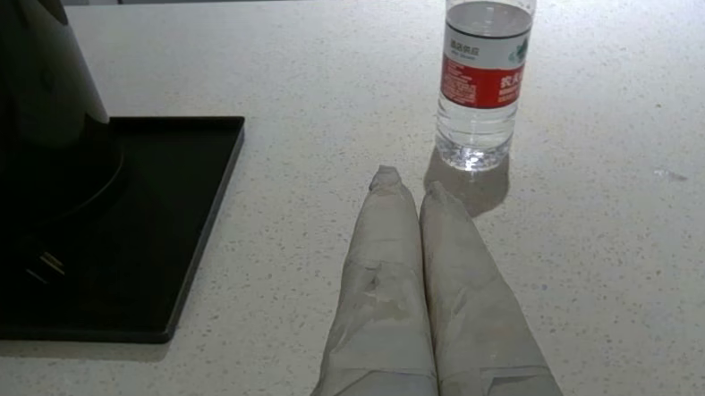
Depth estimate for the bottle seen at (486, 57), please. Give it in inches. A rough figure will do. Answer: The camera is 16 inches from the bottle seen at (486, 57).
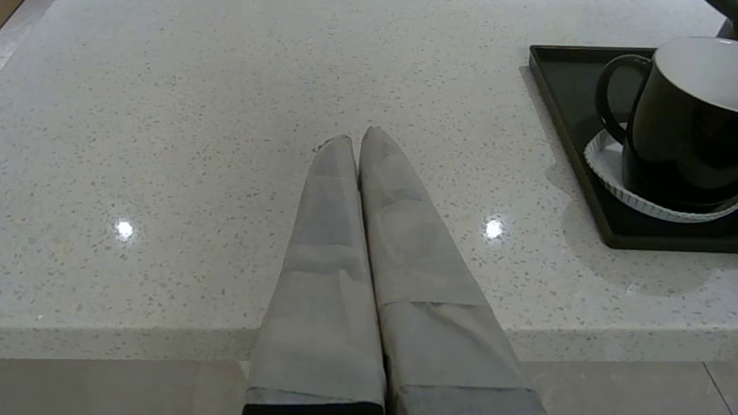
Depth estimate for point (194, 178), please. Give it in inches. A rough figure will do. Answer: The camera is 16 inches from point (194, 178).
